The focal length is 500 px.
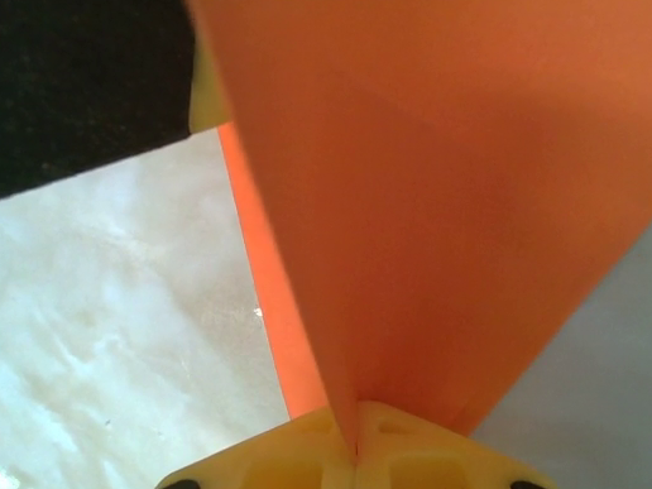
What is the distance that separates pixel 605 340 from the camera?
75 millimetres

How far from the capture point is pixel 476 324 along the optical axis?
8.3 cm

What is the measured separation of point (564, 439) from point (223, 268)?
0.070 meters

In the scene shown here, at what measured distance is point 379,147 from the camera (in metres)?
0.083

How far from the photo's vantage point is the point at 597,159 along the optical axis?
0.234ft

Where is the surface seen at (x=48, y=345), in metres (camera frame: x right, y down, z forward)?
(-0.070, 0.025, 0.129)

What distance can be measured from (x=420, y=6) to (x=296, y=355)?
0.219ft

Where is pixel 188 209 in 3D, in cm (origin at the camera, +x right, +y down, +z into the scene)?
(-2.8, -0.7, 10.4)

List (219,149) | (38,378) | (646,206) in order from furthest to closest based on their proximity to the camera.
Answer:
(38,378), (219,149), (646,206)

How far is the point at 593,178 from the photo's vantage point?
0.072 metres

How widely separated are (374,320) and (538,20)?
0.181ft

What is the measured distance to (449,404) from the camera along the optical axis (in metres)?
0.087

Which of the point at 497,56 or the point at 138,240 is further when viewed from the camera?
the point at 138,240

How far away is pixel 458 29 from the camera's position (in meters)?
0.075

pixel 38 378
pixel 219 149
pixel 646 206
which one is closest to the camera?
pixel 646 206

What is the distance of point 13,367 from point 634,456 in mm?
145

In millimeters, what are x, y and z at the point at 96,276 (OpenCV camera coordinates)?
(-53, 7, 118)

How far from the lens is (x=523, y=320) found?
8.0cm

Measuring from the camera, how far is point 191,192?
104 mm

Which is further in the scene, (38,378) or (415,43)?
(38,378)
